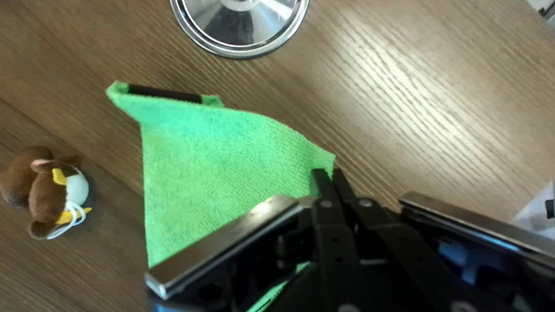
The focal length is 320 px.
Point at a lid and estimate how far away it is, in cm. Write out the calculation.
Position in the image: (239, 28)
Edge pixels: (182, 29), (297, 29)
Size in pixels = 297 - 182 = 115 px
Actual size ≈ 8.6 cm
Depth = focal length × actual size / size in pixels = 320 × 8.6 / 115 = 23.9 cm
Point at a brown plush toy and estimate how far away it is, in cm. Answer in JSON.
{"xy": [43, 181], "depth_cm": 21.4}
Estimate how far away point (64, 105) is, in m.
0.249
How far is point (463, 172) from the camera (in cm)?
25.3
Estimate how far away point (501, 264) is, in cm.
9.9
